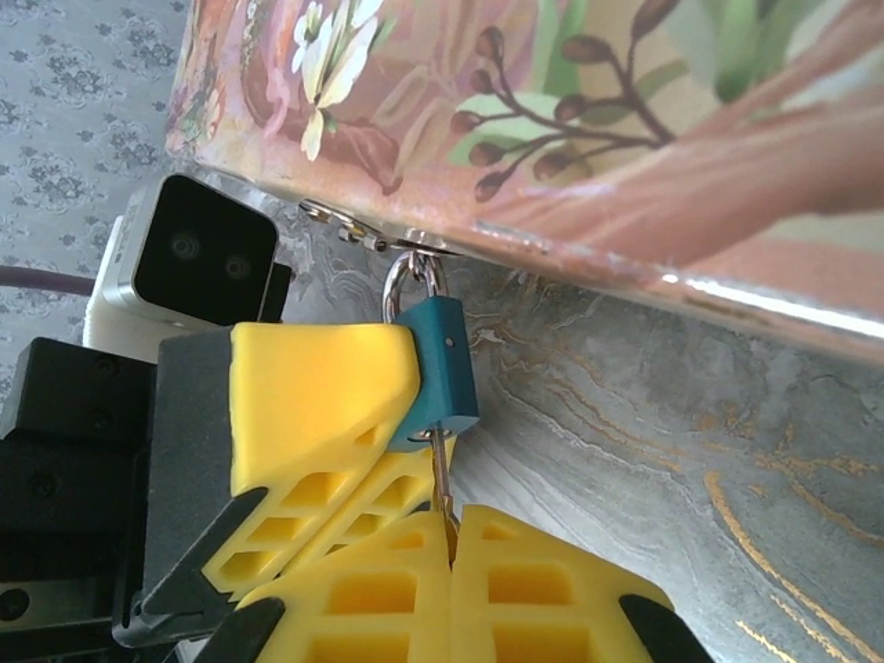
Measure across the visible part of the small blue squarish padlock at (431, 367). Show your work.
Actual size ≈ 3.5 cm
Edge pixels: (428, 254), (433, 428)
Apparent size = √((433 − 428)² + (428 − 254)²) = 174 px
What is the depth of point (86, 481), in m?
0.125
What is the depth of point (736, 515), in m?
0.111
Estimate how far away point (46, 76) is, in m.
0.562
